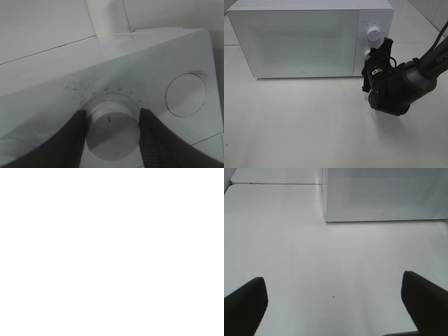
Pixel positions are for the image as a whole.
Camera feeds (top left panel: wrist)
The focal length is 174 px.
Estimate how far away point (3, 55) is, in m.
0.782
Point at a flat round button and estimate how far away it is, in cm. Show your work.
Pixel: (185, 95)
Edges: (169, 111), (201, 79)
Size in the image = sqrt((201 - 169)^2 + (111 - 79)^2) = 45 px
Actual size: about 3.5 cm
Distance from the camera = focal length * actual size / size in the image = 174 * 3.5 / 45 = 13.5 cm
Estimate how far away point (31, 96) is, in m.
0.115
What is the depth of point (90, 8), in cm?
81.1
